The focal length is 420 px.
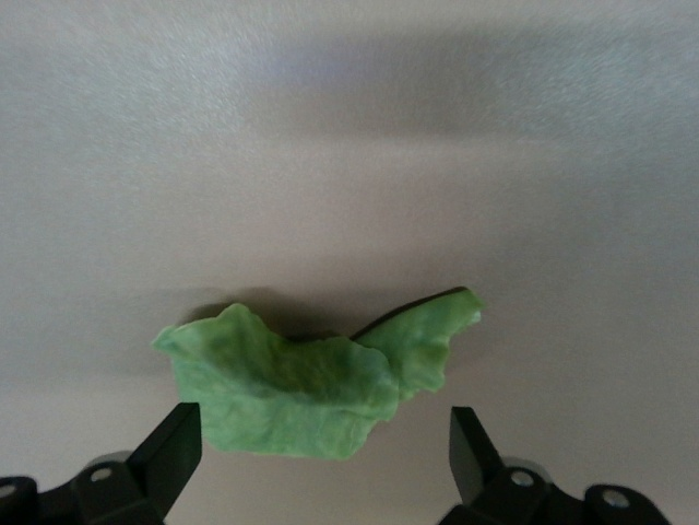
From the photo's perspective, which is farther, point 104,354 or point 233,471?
point 233,471

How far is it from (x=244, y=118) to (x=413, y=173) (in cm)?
6.4

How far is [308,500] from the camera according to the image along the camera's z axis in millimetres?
224

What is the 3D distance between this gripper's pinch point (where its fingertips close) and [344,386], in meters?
0.02

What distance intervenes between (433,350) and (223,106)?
123mm

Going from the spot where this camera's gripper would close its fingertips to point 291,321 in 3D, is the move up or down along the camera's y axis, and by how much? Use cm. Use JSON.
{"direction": "up", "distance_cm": 3.9}

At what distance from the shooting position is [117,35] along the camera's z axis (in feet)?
0.45

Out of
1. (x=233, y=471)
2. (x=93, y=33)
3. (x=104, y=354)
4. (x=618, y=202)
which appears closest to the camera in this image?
(x=93, y=33)

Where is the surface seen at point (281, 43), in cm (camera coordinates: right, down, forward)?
(-2.4, -7.4, 13.9)

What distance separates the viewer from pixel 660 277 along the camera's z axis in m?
0.17

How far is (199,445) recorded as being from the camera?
0.15 m

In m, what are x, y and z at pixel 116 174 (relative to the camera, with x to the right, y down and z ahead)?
(-0.088, -0.034, 0.156)

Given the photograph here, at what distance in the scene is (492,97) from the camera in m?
0.15

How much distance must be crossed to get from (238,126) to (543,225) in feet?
0.40

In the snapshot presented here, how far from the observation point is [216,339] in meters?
0.16

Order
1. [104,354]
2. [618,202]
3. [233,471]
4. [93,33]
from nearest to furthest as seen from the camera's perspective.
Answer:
[93,33], [618,202], [104,354], [233,471]

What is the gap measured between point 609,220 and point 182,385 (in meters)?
0.19

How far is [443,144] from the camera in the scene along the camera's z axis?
0.500 feet

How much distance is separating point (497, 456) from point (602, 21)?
0.460 ft

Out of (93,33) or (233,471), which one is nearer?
(93,33)

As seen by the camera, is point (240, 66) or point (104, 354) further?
point (104, 354)

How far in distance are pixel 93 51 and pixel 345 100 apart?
0.09m

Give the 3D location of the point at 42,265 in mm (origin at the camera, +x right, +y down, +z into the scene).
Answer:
(-126, -1, 171)

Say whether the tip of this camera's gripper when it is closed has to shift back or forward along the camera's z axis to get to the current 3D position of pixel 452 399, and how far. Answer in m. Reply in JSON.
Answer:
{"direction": "forward", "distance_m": 0.034}

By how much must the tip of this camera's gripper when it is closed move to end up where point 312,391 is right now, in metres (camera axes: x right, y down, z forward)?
(-0.007, -0.010, 0.014)

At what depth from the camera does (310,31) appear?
138 mm

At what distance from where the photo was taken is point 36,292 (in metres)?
0.18
